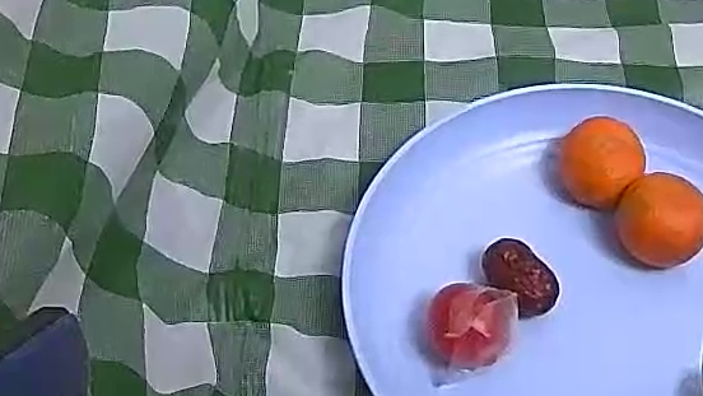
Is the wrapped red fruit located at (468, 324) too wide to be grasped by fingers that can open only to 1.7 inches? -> no
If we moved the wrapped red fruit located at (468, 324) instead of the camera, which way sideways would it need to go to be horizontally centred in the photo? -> left
